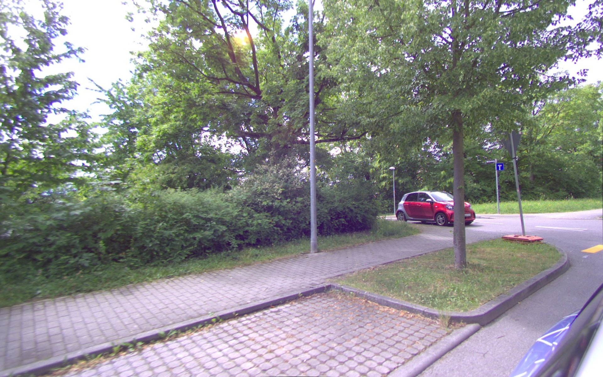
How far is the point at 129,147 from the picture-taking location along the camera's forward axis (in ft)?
63.0

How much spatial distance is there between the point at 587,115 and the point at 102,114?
34.9 meters

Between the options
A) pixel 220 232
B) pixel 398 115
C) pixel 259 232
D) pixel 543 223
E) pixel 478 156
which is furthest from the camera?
pixel 478 156

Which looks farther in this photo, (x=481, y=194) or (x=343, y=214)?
(x=481, y=194)

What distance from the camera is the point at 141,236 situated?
5704 millimetres

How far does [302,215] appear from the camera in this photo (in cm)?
834

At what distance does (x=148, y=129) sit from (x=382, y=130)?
15.5 metres

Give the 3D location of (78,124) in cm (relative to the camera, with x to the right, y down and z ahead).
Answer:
(-526, -140, 750)

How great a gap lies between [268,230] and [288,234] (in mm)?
901

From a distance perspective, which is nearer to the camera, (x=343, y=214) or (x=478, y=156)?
(x=343, y=214)

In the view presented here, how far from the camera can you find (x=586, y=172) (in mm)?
24156

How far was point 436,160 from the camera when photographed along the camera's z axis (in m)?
27.6

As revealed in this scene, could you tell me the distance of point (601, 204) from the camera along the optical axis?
18.9m

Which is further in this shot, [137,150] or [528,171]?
[528,171]

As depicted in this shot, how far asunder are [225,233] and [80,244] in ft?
8.14

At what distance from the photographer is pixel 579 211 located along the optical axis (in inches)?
646

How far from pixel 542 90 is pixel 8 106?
9.09m

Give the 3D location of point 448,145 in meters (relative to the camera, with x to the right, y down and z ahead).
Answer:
(12.78, -3.21, 26.43)

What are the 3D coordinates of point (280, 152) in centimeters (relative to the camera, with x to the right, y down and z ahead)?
(-73, -130, 1310)

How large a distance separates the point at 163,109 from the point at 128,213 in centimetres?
744

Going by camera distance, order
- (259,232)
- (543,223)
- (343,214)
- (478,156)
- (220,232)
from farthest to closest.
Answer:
(478,156)
(543,223)
(343,214)
(259,232)
(220,232)

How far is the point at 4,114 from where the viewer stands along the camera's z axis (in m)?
5.72

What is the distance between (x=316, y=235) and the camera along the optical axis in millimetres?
8577
